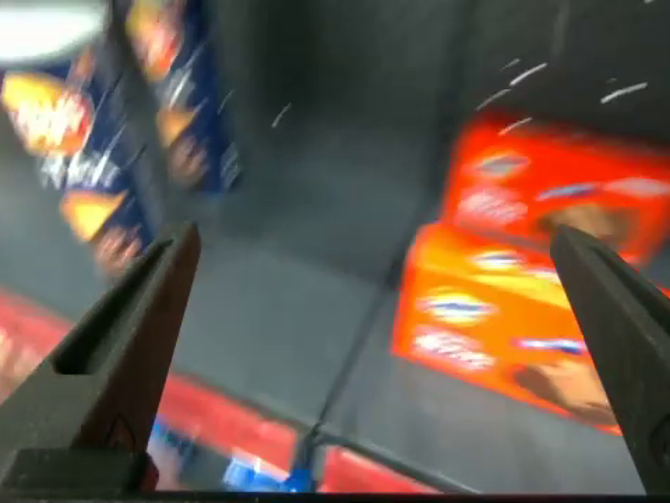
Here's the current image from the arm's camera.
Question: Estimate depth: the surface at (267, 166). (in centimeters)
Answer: 49.6 cm

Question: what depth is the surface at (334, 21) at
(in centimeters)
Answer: 43.1 cm

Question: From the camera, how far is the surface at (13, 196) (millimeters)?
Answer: 457 mm

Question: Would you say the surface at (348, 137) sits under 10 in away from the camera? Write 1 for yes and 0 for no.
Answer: 0

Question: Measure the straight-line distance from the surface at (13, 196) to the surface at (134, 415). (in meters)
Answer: 0.476 m

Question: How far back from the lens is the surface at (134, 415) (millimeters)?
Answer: 84 mm

